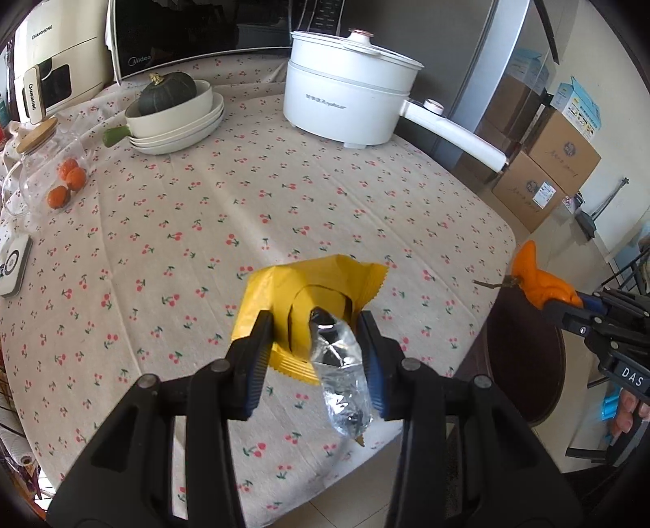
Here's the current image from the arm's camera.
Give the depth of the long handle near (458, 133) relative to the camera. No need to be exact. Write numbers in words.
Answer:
thirty-three centimetres
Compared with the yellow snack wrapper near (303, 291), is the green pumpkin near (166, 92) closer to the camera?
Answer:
no
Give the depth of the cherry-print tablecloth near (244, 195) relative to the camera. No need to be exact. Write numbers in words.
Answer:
twenty-eight centimetres
